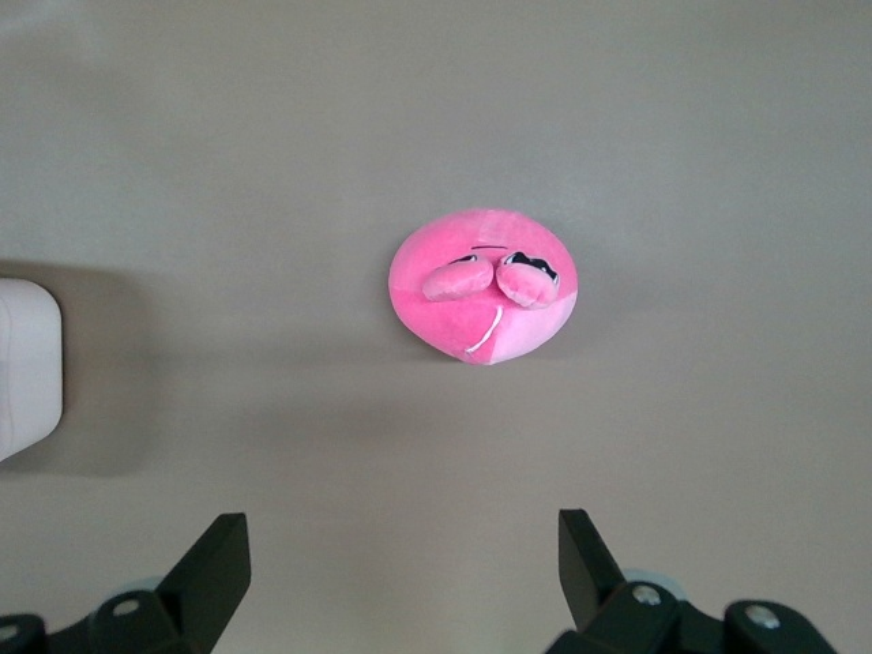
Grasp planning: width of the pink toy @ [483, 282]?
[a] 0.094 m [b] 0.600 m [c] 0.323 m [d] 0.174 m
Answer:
d
